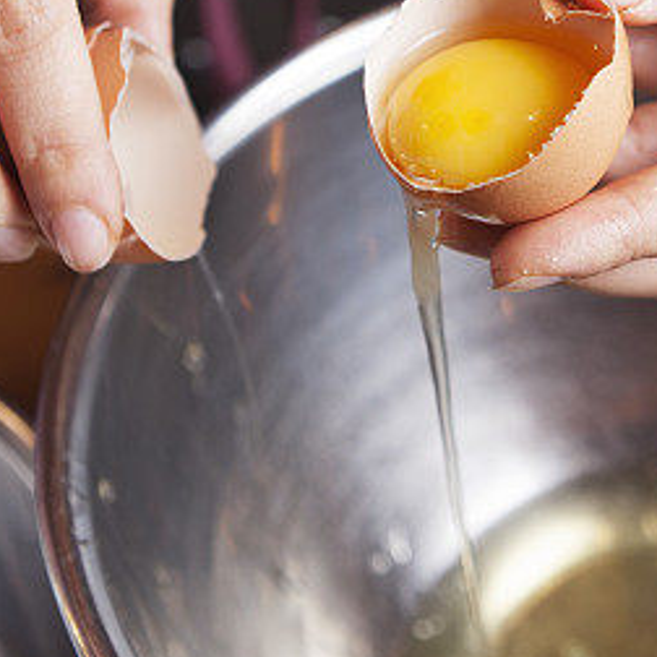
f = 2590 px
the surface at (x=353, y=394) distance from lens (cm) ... 50.3
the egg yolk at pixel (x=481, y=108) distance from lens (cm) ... 42.5
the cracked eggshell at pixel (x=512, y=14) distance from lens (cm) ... 44.2
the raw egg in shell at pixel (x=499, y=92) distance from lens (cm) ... 42.7
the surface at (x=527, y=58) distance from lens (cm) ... 43.3
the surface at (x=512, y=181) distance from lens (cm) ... 40.4
